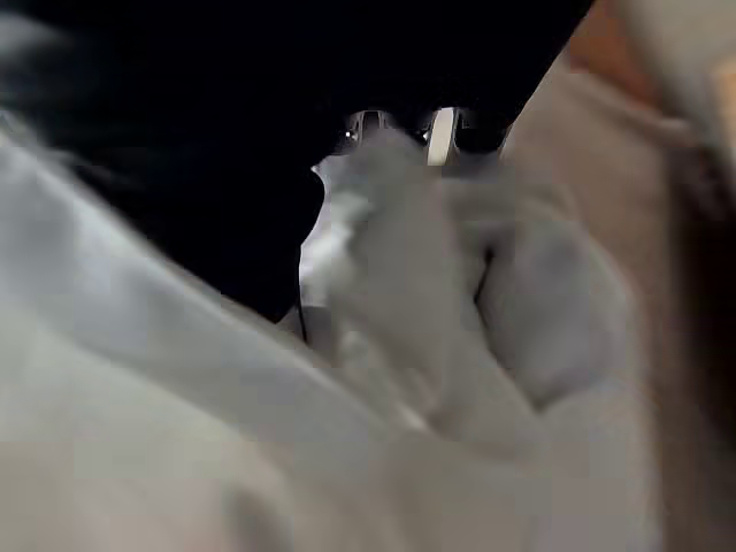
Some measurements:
Kindly provide the distance between pixel x=278, y=332 and pixel x=327, y=179. Report lengths in millimetres. Leave out the unit. -> 54
How far off is pixel x=130, y=420 from whoever took this picture in millimetres? Leave out the unit. -> 102
Give me the depth of pixel x=340, y=239. Report lengths in millimetres. Leave out the unit. -> 115
I'd like the distance from the camera to pixel x=397, y=303. Report lengths in millimetres. Leave out the unit. -> 111
Estimate how far from the lens pixel x=327, y=179 is. Report lengths in millimetres. Leave out the unit. -> 117
How far apart, point to point, are pixel x=397, y=303 and pixel x=340, y=239 in millimetres? Leave out the unit. -> 28
Give the depth of pixel x=186, y=424 relative to the camera. Report lengths in millimetres. Leave out the unit. -> 100
What distance is pixel x=21, y=186 from the camera at in millimetres? Leave out the unit. -> 100
